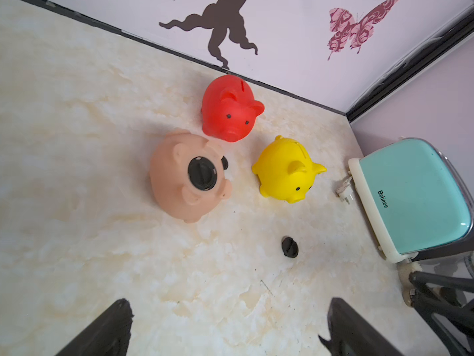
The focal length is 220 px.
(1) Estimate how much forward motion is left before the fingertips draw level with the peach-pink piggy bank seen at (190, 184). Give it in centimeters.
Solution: Something like 18.9 centimeters.
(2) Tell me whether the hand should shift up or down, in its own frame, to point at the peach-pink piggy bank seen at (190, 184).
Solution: Shift down.
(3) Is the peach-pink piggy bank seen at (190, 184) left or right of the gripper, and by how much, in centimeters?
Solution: Roughly 4.6 centimeters to the left.
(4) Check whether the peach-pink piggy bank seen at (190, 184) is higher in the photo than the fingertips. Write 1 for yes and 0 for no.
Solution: 1.
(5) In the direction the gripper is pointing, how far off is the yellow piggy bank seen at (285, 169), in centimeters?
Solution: Looks like 30.7 centimeters.
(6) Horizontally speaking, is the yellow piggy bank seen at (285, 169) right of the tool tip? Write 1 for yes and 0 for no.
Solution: 1
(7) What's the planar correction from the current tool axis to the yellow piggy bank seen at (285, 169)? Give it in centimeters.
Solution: You'd move 10.5 centimeters to the right and 6.6 centimeters down.
